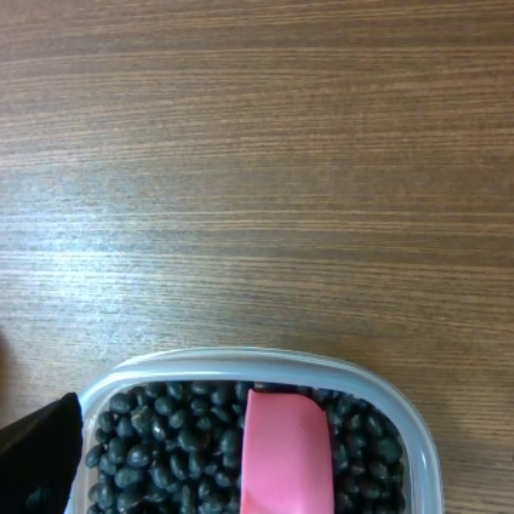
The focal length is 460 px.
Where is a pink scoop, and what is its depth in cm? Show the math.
Pixel: (287, 471)
Edges: (243, 451), (330, 451)
Size in the image = 330 - 243 = 87 px
Real size ~ 3.7 cm
Distance from the camera = focal length * real size / size in the image = 460 * 3.7 / 87 = 19.6 cm
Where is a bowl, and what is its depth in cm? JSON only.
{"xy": [256, 364], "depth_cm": 18.9}
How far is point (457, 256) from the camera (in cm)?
24.3
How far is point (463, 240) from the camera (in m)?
0.243
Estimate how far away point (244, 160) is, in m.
0.274
